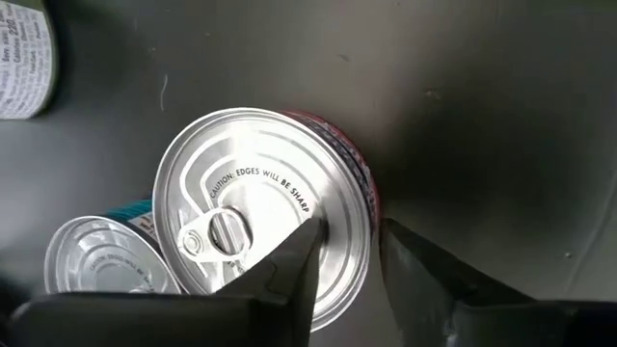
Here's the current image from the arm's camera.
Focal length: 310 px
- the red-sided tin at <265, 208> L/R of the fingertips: Left
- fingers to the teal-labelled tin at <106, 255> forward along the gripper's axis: 1.1 centimetres
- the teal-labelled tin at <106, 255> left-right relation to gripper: Left
